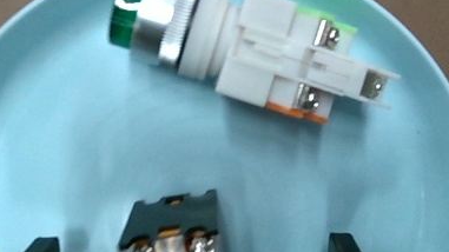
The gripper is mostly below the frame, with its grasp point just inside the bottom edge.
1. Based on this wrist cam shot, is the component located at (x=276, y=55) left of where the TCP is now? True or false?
False.
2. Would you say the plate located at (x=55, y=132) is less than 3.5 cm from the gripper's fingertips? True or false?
False.
